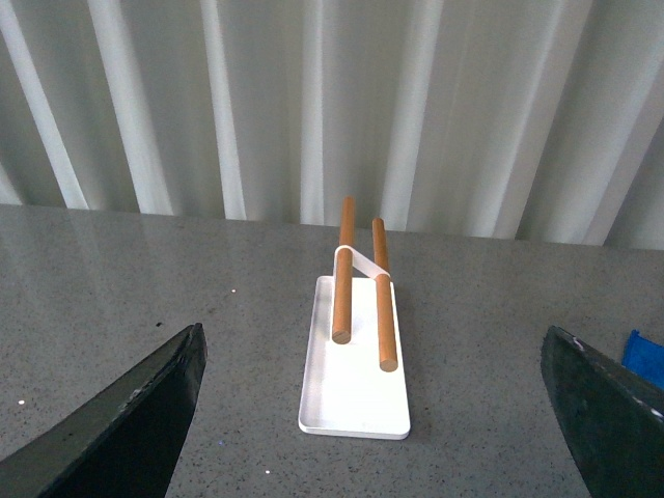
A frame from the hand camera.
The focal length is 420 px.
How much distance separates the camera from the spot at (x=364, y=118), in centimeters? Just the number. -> 64.7
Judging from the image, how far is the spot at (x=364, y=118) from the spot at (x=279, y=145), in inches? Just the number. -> 6.0
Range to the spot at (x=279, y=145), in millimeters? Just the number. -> 701
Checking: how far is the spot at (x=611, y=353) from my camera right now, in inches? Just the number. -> 19.6
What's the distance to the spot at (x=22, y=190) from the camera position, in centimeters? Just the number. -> 77.3
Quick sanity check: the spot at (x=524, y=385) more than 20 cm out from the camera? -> Yes.
